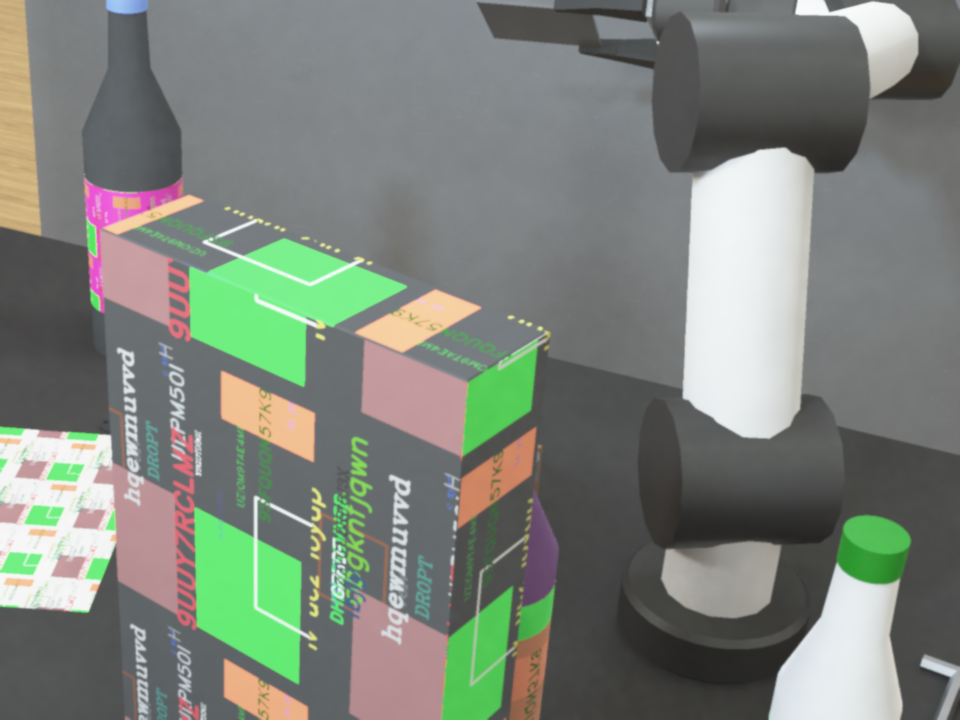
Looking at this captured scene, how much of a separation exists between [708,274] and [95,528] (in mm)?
456

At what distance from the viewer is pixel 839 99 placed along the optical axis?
859 mm

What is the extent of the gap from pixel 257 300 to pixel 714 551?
0.394 metres

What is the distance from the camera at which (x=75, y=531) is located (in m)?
1.039

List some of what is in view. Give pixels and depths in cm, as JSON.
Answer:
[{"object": "tile", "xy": [538, 23], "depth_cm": 135.2}]

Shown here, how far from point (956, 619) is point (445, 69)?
0.839 m

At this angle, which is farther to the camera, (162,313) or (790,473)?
(790,473)

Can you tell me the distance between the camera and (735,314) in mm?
888

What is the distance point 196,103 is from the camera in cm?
173.8

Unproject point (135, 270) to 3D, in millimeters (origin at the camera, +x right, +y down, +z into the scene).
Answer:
(-156, -40, 689)

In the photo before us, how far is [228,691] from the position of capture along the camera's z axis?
0.765 meters

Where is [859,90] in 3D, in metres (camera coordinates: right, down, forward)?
(0.214, -0.152, 0.859)

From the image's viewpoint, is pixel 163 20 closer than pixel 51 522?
No

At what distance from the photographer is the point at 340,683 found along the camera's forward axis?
2.325ft

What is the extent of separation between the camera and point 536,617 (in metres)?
0.823

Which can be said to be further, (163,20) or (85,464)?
(163,20)

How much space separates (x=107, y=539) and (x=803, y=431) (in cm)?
46.9

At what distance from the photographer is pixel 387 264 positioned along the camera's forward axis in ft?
5.710
